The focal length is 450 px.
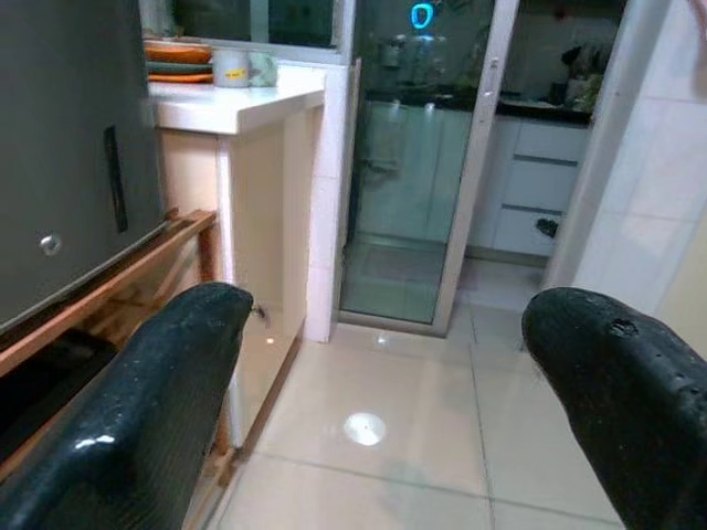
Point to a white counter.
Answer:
[238,104]

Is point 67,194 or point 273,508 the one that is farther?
point 273,508

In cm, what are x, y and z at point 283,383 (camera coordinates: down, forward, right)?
(32.8, 120.5, -18.4)

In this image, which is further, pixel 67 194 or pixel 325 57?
pixel 325 57

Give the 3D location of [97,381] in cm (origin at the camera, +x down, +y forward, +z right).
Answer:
(1.8, 6.6, -3.7)

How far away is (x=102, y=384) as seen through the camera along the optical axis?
0.064 metres

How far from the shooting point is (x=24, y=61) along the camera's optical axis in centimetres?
36.4

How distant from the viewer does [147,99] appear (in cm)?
53.0

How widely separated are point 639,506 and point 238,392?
0.888m

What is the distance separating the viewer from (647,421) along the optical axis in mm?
67

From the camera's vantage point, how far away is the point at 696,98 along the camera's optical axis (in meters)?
0.979

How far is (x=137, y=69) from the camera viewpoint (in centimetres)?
50.2

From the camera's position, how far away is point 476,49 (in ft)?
3.733

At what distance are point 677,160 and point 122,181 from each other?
115.3 centimetres

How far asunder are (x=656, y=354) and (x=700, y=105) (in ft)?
4.002

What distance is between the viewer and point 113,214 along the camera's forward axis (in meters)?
0.494

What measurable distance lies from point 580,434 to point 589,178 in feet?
4.052

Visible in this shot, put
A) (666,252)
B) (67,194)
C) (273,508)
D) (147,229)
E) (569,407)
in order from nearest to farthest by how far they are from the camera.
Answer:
(569,407) → (67,194) → (147,229) → (273,508) → (666,252)
